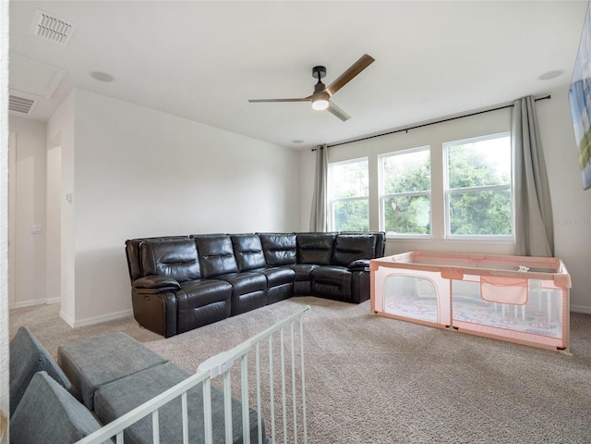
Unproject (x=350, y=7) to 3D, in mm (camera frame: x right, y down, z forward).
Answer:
(413, -1608, 2078)

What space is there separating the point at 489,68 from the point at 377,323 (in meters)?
3.01

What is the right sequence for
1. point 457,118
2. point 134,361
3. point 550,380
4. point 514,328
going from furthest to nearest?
point 457,118, point 514,328, point 550,380, point 134,361

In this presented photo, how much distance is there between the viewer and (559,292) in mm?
2406

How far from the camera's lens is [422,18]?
7.28ft

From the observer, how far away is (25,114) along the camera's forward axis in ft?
12.6

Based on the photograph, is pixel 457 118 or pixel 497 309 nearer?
pixel 497 309

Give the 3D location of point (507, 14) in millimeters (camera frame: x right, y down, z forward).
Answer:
(1666, -1629, 2172)

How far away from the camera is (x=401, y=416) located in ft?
5.42

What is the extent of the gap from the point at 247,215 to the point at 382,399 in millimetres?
3855

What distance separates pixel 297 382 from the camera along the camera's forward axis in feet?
6.92

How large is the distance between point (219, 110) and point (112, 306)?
9.64 ft

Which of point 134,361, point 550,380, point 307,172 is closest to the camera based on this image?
point 134,361

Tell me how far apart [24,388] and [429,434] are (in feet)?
6.36

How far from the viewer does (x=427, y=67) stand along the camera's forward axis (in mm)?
2926

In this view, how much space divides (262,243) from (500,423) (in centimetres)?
363

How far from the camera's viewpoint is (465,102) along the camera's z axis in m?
3.76

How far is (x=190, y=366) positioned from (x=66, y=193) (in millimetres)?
2732

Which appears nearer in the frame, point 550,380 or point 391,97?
point 550,380

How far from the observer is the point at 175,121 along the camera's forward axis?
4.08 metres

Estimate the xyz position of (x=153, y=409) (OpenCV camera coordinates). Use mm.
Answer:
(-313, 413, 610)

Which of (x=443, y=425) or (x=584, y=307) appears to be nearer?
(x=443, y=425)

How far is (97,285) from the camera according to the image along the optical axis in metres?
3.35
